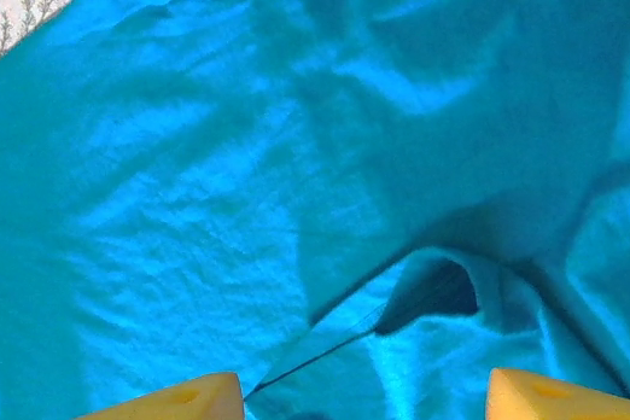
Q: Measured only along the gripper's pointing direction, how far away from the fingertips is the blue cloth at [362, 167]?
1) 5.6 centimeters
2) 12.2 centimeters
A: 2
